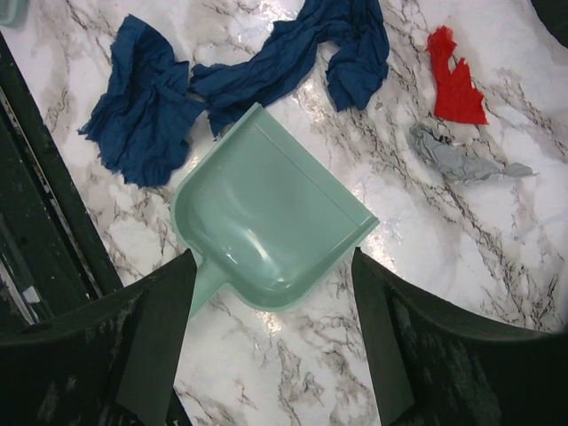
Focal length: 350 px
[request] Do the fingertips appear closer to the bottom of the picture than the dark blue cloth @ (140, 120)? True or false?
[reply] True.
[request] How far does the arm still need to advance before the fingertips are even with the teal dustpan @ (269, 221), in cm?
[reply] 11.2 centimeters along the approach axis.
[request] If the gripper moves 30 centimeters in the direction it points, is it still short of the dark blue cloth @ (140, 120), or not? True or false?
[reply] false
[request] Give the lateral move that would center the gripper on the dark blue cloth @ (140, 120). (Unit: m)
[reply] Maybe 0.117 meters to the left.
